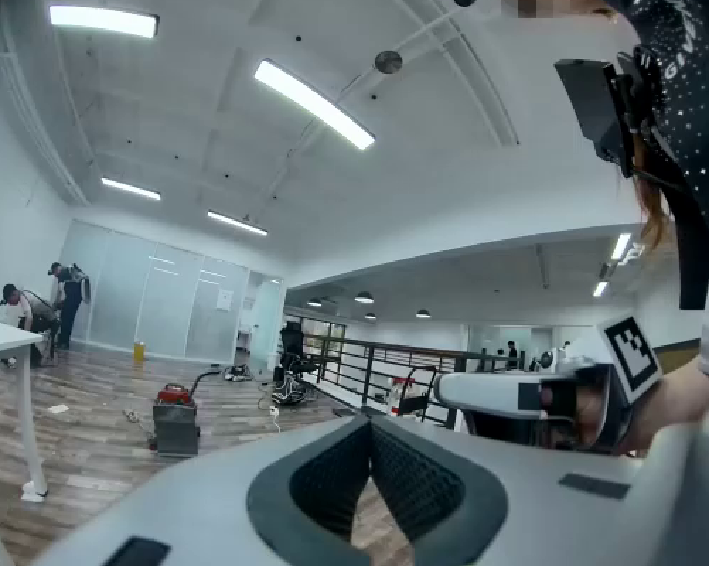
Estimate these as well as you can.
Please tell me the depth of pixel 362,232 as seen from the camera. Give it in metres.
about 3.888m
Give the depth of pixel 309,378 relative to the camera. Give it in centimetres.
about 426.7cm
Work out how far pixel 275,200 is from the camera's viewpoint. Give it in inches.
about 185.2in
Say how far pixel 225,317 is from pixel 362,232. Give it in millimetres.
about 3830mm
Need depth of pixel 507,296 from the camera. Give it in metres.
about 5.399m
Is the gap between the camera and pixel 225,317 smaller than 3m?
no
